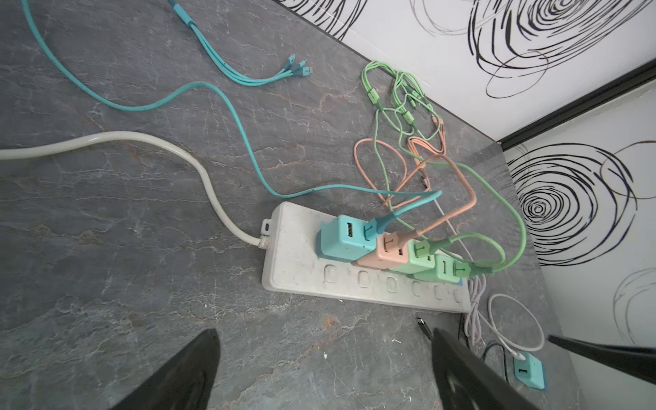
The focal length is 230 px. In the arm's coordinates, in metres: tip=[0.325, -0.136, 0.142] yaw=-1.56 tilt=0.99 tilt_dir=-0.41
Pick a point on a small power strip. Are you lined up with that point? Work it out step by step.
Small power strip: at (297, 272)
Going straight down, the gripper lands at: (244, 322)
Error right in the picture ≈ 0.035 m
Error up in the picture ≈ 0.040 m
Picture right, in the arm's axes = (cos(yaw), sin(yaw)) = (cos(-1.56), sin(-1.56)) = (0.011, -1.000)
Picture up, in the arm's axes = (-sin(yaw), cos(yaw)) = (1.000, 0.011)
Move = error right · picture right + error up · picture up = 0.035 · (0.011, -1.000) + 0.040 · (1.000, 0.011) = (0.040, -0.035) m
New position = tip + move = (0.325, -0.136) + (0.040, -0.035) = (0.365, -0.171) m
Length of the move = √(0.040² + (-0.035)²) = 0.053 m
Lined up (within 0.02 m)? 0.053 ≥ 0.02, so no
